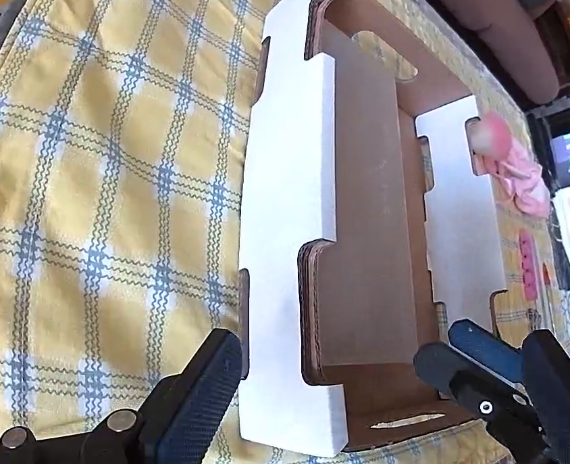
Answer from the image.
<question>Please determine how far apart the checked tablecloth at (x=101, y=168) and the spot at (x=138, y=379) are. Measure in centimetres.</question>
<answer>8.3</answer>
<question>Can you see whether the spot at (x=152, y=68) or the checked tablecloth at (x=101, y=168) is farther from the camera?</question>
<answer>spot at (x=152, y=68)</answer>
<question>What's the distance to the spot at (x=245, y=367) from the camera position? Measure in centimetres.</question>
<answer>17.7</answer>
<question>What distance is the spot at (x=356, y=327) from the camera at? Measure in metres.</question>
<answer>0.186</answer>
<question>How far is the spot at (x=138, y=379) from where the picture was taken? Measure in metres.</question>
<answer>0.150</answer>
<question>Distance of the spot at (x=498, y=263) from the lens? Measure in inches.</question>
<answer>10.4</answer>
